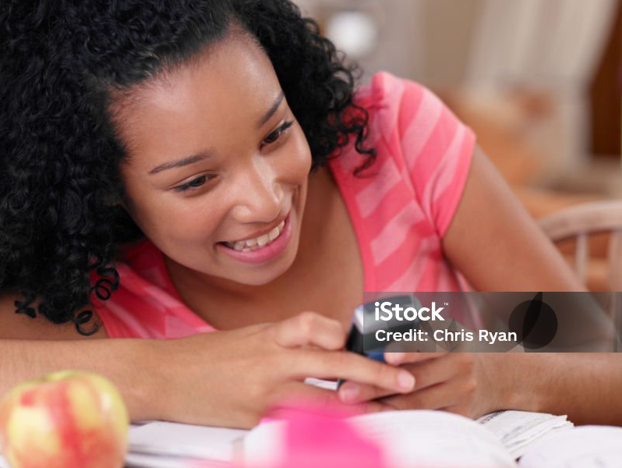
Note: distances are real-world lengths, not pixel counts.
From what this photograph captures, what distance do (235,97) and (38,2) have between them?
0.26 m

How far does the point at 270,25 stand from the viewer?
1.03m

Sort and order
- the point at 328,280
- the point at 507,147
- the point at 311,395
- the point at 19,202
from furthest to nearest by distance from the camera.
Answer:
1. the point at 507,147
2. the point at 328,280
3. the point at 19,202
4. the point at 311,395

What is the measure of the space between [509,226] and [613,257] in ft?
0.95

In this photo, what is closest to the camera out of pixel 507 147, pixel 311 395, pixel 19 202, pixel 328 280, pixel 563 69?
pixel 311 395

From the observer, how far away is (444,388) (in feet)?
2.57

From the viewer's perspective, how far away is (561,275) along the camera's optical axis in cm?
109

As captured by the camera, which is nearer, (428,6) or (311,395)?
(311,395)

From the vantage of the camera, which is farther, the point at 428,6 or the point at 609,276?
the point at 428,6

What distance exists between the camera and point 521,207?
1.11 meters

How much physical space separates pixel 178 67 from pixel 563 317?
58 centimetres

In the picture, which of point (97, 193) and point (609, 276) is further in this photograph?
point (609, 276)

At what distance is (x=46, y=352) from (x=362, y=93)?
0.57m

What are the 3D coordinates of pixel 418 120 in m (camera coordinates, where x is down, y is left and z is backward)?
(-0.15, -0.14, -1.14)

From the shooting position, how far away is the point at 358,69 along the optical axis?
4.14 feet

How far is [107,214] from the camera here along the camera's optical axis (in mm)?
983

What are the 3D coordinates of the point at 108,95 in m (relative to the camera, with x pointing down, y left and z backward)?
(-0.14, 0.21, -0.90)

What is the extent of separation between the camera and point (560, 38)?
5155mm

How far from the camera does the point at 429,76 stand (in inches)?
231

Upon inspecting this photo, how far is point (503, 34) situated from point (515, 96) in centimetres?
91

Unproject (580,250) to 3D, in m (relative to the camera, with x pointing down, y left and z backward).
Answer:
(0.03, -0.41, -1.35)

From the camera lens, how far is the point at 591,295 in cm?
117

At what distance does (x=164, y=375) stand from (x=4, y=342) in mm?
175
